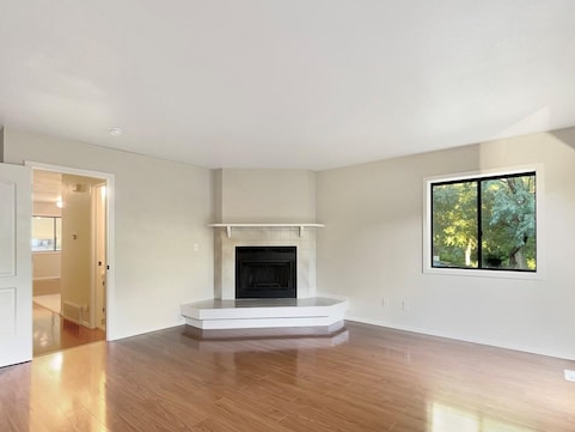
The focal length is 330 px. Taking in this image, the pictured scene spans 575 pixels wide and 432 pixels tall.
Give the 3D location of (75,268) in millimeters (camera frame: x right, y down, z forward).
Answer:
(-3351, 842, 5233)

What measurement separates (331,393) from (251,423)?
2.56 ft

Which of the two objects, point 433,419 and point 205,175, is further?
point 205,175

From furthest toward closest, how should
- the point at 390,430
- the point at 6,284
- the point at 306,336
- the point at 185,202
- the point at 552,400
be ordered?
the point at 185,202, the point at 306,336, the point at 6,284, the point at 552,400, the point at 390,430

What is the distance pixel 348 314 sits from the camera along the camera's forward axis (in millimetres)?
5244

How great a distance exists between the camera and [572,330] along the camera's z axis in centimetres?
345

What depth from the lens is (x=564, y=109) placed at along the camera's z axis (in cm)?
305

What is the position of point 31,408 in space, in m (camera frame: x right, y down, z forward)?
(-1.97, 1.49, 2.51)

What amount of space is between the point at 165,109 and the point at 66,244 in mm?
3772

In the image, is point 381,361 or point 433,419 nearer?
point 433,419

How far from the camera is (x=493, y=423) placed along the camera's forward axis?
229 centimetres

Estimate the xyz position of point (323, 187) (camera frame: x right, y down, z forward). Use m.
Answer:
(0.61, -0.48, 5.69)

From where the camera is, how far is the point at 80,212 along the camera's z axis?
5126 mm

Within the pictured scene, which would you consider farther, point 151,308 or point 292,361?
point 151,308

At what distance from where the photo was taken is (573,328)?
3.45 meters

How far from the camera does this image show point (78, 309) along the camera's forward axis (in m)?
5.15

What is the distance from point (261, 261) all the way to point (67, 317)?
3.32m

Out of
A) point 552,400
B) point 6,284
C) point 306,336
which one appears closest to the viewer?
point 552,400

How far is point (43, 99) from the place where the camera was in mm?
2821

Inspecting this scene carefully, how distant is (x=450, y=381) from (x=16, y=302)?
442 cm

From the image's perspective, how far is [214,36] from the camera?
1.95 metres

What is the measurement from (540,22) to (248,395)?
10.5 feet

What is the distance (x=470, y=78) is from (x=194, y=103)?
7.17ft
